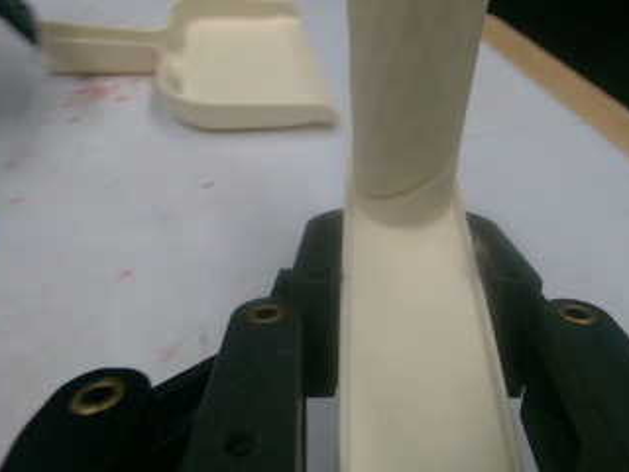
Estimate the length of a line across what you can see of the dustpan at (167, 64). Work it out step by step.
Real span ≈ 17.1 cm
Edge pixels: (50, 64), (313, 64)
Span in the image = 313 - 50 = 263 px
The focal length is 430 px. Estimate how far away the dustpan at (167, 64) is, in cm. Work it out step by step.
Distance = focal length * real span / span in the image = 430 * 17.1 / 263 = 28.0 cm
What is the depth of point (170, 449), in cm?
6.1
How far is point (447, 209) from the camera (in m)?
0.101
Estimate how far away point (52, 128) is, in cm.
23.5
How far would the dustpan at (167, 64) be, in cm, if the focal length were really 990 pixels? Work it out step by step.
Distance = focal length * real span / span in the image = 990 * 17.1 / 263 = 64.4 cm
